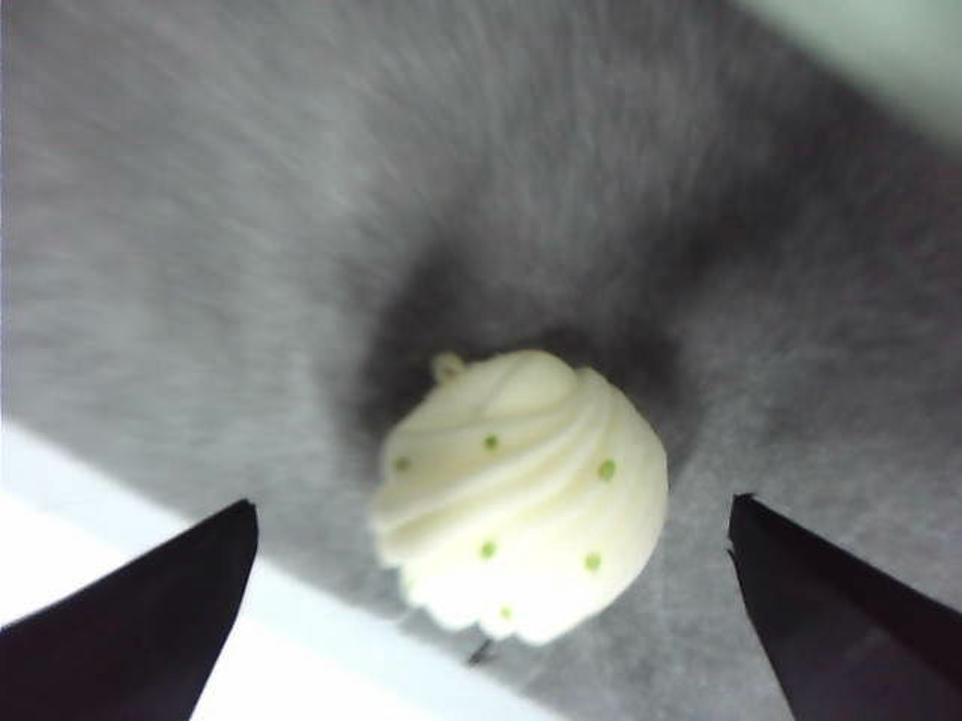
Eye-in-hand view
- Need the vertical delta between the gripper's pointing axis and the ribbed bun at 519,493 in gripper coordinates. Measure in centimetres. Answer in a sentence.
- Move 0.7 cm up.
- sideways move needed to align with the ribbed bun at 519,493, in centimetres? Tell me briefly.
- Just about 0.4 cm right.
